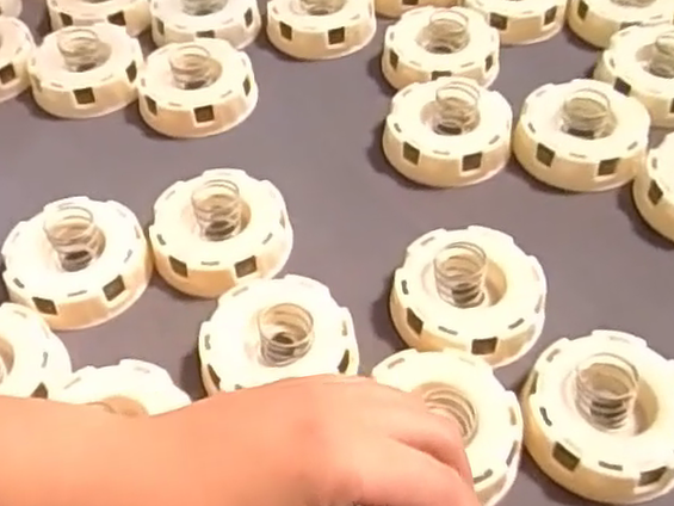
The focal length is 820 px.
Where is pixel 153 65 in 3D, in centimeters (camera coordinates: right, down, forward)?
(-10.7, -10.9, 47.3)

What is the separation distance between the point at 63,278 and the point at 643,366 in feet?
0.833

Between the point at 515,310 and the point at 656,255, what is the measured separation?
0.091 m

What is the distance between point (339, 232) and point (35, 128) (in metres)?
0.199

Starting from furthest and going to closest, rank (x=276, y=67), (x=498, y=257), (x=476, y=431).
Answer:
1. (x=276, y=67)
2. (x=498, y=257)
3. (x=476, y=431)

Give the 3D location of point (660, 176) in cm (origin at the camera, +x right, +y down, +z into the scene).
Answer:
(15.7, -3.7, 40.0)

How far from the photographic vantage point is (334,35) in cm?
49.7

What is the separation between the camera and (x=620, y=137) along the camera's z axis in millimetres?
416

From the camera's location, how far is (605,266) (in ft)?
1.287

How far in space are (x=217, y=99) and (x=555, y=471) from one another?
0.265m

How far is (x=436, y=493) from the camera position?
23.8 centimetres

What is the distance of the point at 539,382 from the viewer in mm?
331

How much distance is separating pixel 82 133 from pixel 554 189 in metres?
0.265

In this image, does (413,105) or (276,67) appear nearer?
(413,105)

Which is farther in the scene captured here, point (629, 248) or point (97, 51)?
point (97, 51)

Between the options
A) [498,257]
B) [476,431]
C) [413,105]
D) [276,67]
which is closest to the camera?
[476,431]

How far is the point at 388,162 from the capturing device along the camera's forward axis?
1.441ft

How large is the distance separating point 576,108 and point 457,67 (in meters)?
0.072

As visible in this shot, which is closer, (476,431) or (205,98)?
(476,431)

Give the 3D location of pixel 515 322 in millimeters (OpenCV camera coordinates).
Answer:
(76, 30, 348)

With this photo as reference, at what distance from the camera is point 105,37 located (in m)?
0.496

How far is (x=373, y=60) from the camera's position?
1.643 ft

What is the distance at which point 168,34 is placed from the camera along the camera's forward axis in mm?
506
